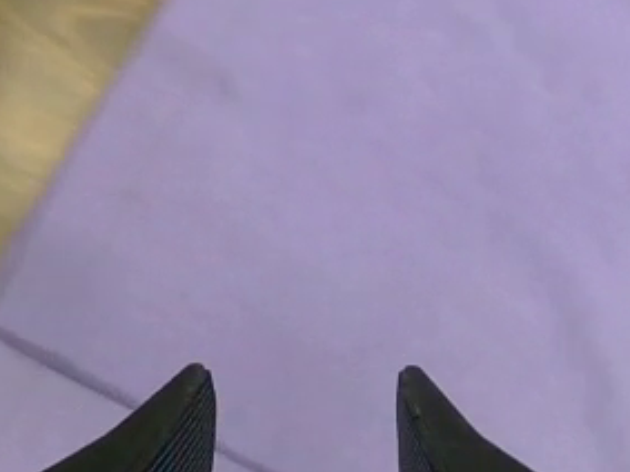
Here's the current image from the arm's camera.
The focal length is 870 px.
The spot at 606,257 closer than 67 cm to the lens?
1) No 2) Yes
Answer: 2
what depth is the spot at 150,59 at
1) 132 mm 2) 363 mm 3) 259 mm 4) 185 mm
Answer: 3
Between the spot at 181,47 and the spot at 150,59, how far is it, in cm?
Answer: 1.0 cm
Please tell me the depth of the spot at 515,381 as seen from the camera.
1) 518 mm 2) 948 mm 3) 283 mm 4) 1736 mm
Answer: 3
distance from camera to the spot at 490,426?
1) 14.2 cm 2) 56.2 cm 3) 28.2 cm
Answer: 3
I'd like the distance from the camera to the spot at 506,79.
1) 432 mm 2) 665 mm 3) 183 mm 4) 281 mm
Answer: 4
